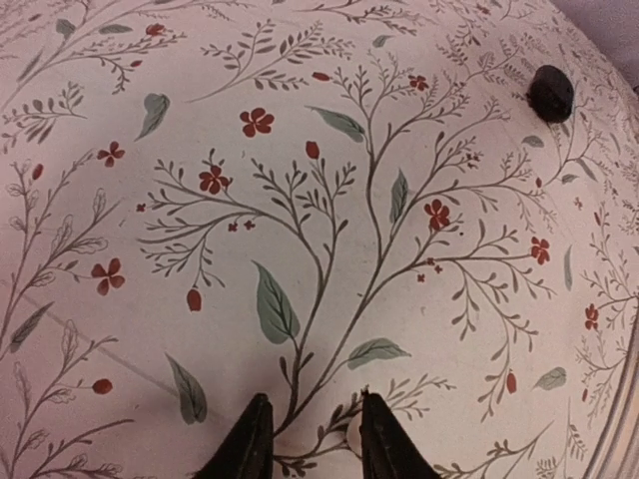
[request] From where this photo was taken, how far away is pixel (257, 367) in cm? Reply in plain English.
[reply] Roughly 11.6 cm.
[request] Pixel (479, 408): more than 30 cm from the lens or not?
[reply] nope
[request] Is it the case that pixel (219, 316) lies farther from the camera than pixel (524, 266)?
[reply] nope
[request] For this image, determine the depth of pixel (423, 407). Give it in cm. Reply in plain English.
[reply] About 12.4 cm from the camera.
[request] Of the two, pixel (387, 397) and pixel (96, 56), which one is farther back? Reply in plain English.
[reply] pixel (96, 56)
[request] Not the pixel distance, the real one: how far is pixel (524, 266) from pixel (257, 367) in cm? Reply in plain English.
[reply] Straight line: 14.4 cm.
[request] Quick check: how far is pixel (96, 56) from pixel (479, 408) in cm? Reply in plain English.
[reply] Just about 26.5 cm.
